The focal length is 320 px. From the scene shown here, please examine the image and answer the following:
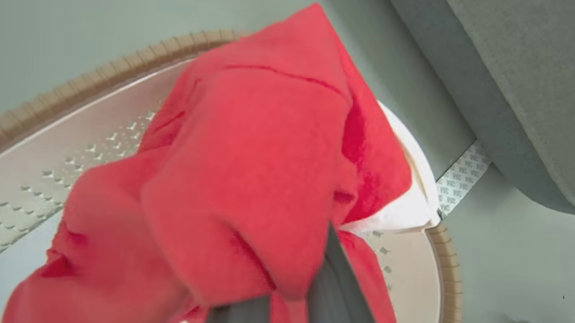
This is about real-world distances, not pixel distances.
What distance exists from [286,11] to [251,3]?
43mm

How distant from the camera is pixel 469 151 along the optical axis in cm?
40.2

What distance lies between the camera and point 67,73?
27.3 cm

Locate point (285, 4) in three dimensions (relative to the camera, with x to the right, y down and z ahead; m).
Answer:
(-0.002, -0.186, 0.366)

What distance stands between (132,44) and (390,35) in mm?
297

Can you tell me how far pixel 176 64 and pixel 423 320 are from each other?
0.637 ft

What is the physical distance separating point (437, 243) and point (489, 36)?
221 mm

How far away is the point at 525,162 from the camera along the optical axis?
0.322 metres

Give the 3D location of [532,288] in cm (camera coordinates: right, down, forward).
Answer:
(31.9, 16.5, 40.0)

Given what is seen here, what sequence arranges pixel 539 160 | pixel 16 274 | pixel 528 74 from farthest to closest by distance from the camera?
1. pixel 539 160
2. pixel 528 74
3. pixel 16 274

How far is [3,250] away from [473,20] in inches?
16.10

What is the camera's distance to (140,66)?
160 millimetres

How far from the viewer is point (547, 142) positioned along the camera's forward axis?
11.60 inches

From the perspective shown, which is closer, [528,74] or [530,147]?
[528,74]

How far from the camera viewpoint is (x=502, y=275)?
392 mm

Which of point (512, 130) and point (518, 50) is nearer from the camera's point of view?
point (518, 50)

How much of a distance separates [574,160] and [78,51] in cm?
47.2

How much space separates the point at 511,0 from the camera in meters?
0.255

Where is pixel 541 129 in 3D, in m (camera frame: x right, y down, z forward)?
(0.240, -0.030, 0.293)

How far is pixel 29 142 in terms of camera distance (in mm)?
144

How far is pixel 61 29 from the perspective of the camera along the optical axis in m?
0.280

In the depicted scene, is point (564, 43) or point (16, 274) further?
point (564, 43)

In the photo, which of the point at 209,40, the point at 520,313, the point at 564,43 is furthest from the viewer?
the point at 520,313
